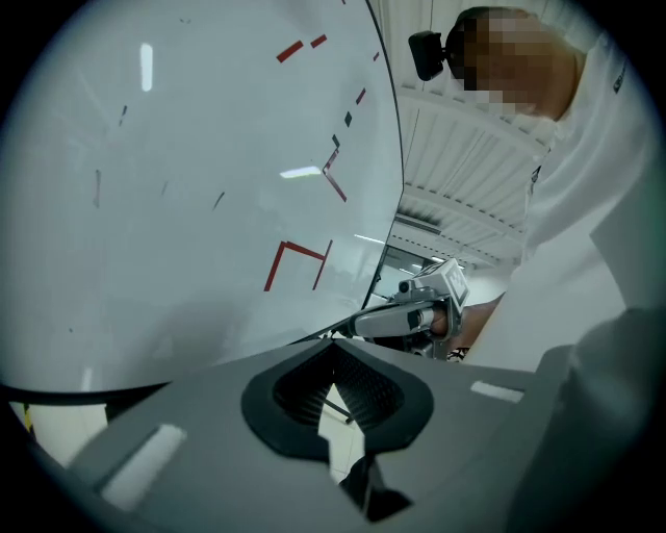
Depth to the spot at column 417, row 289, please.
0.216 m.

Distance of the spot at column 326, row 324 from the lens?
0.506 m.

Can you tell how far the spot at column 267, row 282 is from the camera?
0.226 m.

